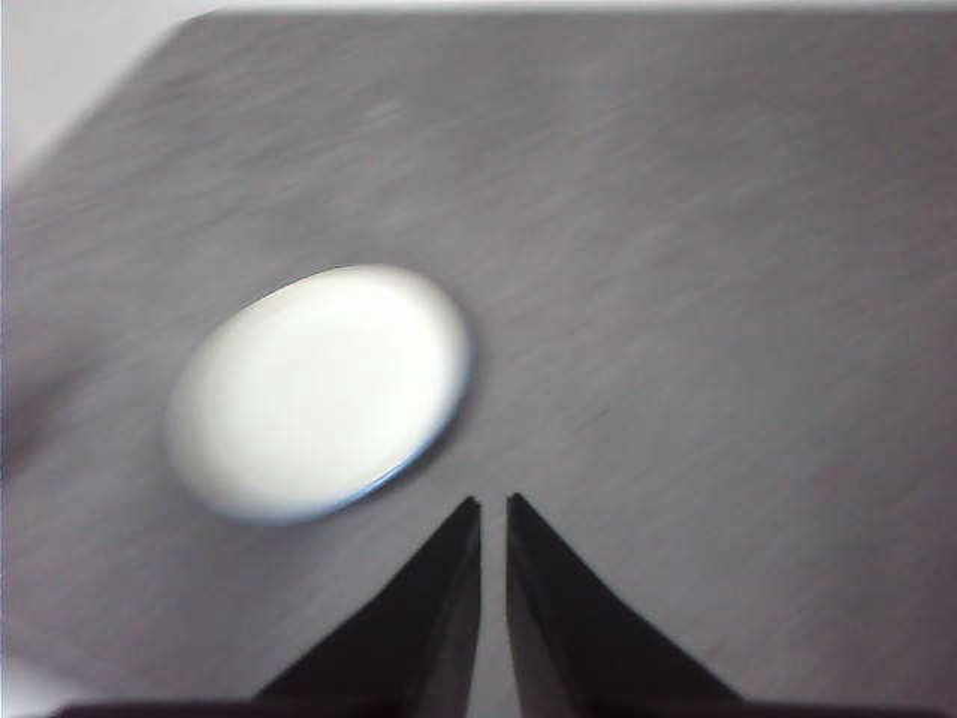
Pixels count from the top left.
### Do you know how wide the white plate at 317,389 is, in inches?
10 inches

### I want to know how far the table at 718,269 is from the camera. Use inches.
21 inches

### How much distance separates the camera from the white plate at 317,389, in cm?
53 centimeters

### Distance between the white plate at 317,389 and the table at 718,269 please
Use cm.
33 centimeters

